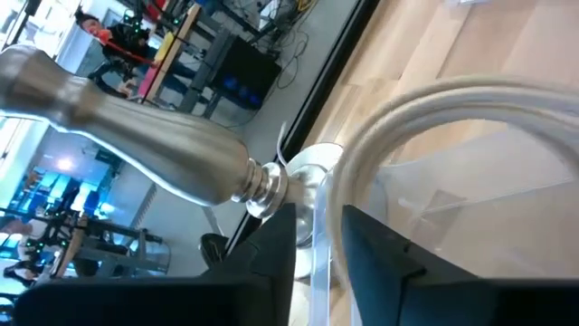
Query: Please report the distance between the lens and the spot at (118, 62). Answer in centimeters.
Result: 272.6
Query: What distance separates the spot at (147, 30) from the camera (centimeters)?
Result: 268.3
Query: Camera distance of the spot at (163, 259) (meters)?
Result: 3.007
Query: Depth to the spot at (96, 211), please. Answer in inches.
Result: 151.9
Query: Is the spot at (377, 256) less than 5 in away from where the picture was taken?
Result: yes
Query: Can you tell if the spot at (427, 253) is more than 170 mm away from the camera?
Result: no
